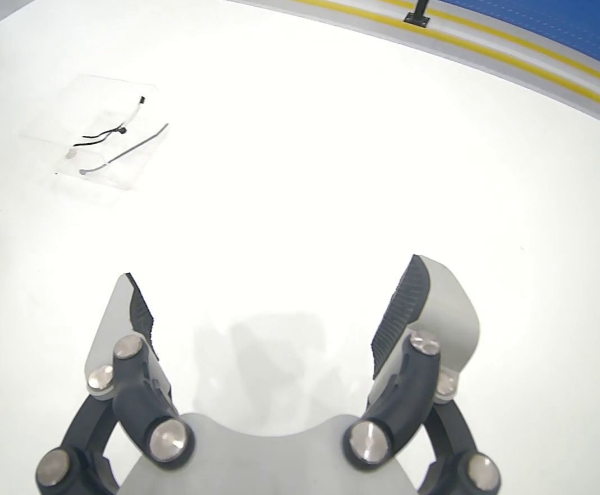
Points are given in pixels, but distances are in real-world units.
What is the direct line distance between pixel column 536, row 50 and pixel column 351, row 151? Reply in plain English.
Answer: Pixel column 536, row 50 and pixel column 351, row 151 sit about 2101 mm from each other.
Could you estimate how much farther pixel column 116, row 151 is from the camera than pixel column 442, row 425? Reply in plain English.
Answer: The depth offset of pixel column 116, row 151 relative to pixel column 442, row 425 is 178 mm.
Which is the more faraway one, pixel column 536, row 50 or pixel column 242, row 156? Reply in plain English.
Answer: From the camera's viewpoint, the farther of pixel column 536, row 50 and pixel column 242, row 156 is pixel column 536, row 50.
